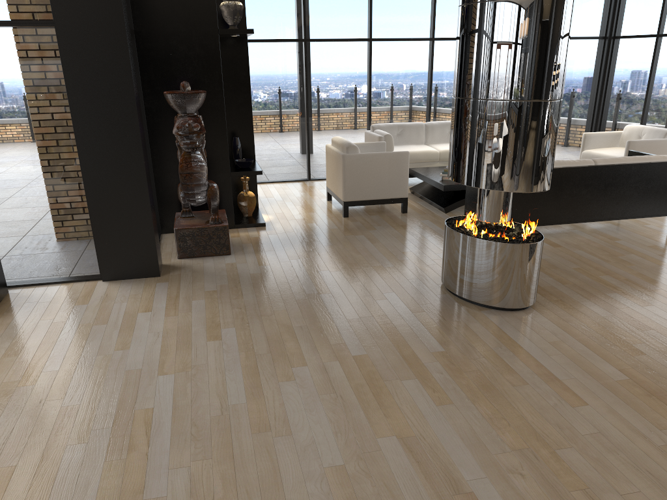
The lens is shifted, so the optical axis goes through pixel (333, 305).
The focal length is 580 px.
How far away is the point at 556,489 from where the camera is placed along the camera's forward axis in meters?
2.51

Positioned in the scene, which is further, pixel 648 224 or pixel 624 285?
pixel 648 224

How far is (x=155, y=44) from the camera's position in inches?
224

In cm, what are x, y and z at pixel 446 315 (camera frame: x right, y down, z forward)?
(83, 8, 424)

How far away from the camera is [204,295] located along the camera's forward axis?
470 centimetres

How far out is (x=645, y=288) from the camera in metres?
4.68

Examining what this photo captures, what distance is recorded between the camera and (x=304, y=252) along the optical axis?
18.7ft

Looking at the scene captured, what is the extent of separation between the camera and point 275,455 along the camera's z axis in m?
2.76

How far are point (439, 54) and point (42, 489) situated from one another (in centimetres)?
841

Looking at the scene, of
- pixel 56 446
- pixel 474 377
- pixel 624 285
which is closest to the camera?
pixel 56 446

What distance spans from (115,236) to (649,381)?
413 cm

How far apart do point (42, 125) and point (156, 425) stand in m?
2.91

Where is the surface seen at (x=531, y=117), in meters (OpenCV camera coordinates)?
(1.29, -1.22, 3.73)

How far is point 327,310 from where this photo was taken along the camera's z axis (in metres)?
4.35

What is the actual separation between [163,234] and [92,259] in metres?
1.44

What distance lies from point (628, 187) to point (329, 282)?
131 inches

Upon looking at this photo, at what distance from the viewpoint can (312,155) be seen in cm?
905

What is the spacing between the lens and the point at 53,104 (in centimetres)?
450

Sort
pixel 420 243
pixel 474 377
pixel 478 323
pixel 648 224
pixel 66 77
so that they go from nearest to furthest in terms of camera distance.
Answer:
pixel 474 377 < pixel 478 323 < pixel 66 77 < pixel 420 243 < pixel 648 224

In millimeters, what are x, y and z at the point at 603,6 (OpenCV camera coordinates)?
(4296, -4758, 9150)

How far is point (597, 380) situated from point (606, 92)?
7.96 metres

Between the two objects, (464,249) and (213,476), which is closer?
(213,476)

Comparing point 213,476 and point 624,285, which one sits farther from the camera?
point 624,285
